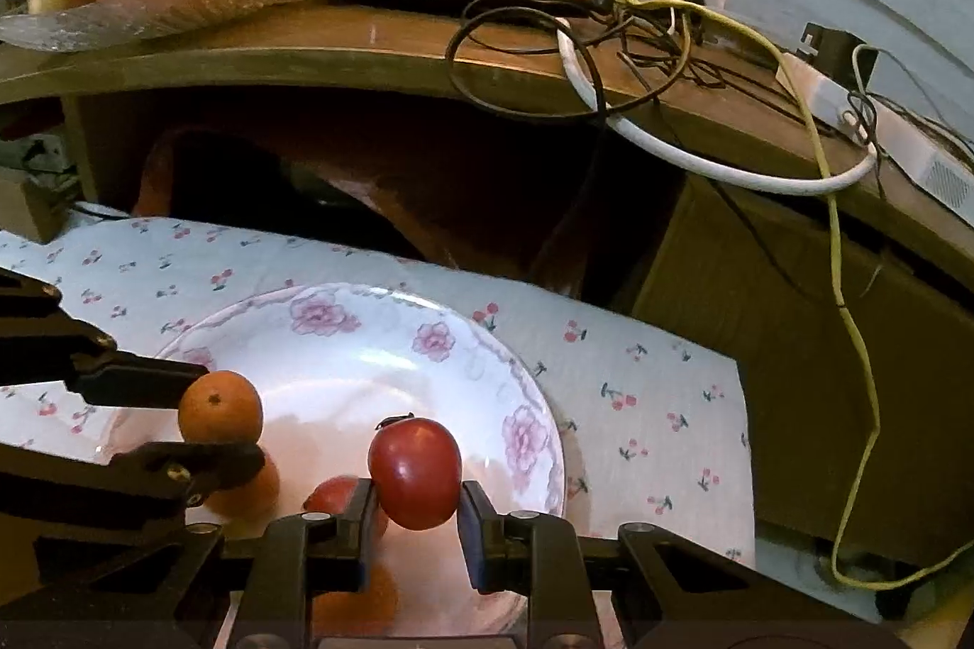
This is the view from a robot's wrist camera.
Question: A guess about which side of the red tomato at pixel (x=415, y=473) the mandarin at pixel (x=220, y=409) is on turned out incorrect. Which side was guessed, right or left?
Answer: right

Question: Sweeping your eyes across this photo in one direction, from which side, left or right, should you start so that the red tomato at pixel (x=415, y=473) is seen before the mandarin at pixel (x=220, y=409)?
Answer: right

